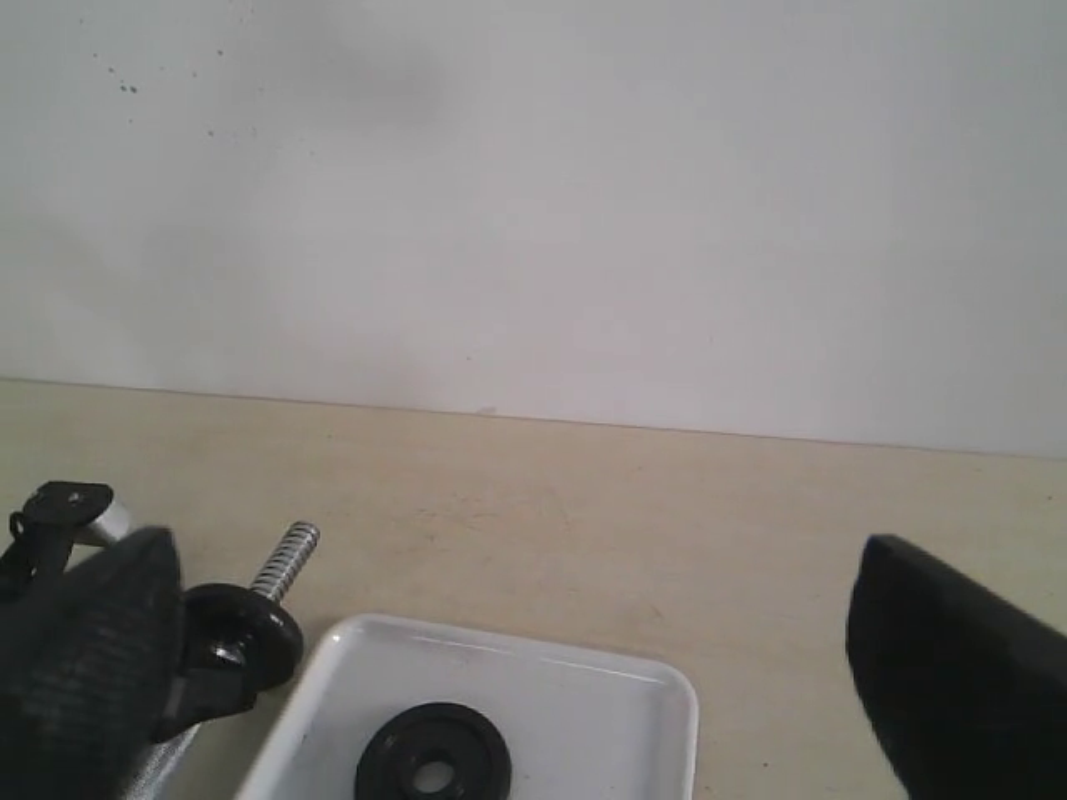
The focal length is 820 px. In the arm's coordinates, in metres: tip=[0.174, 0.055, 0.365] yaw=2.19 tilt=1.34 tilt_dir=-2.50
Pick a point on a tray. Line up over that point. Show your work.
Tray: pixel (584, 719)
Where the gripper would land: below the image
Error right in the image ≈ 0.003 m
Error up in the image ≈ 0.227 m
Image right, in the arm's axes = (cos(yaw), sin(yaw)) = (cos(2.19), sin(2.19)) = (-0.580, 0.814)
Image up, in the arm's axes = (-sin(yaw), cos(yaw)) = (-0.814, -0.580)
Move = error right × image right + error up × image up = 0.003 × (-0.580, 0.814) + 0.227 × (-0.814, -0.580) = (-0.187, -0.129) m
New position = tip + move = (0.174, 0.055) + (-0.187, -0.129) = (-0.013, -0.074) m
Distance to move = √((-0.187)² + (-0.129)²) = 0.227 m
Already lined up (within 0.02 m)? 0.227 ≥ 0.02, so no
